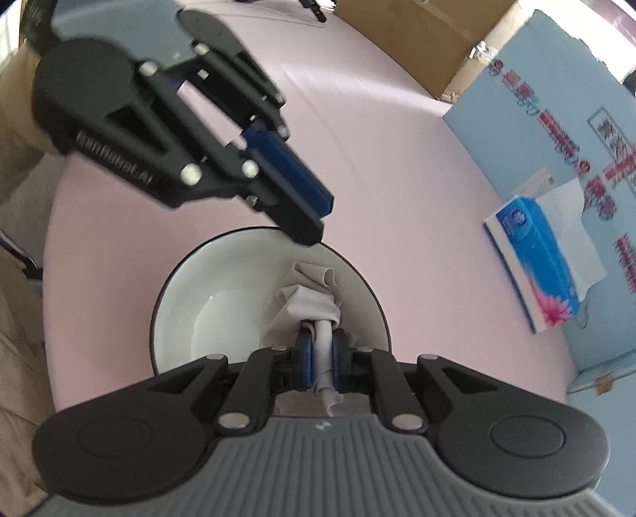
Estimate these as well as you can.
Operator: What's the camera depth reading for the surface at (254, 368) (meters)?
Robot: 0.084 metres
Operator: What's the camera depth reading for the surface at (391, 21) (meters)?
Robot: 0.427 metres
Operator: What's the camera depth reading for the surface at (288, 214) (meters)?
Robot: 0.114 metres
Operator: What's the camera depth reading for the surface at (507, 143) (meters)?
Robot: 0.323 metres
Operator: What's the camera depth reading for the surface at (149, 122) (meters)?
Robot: 0.071 metres
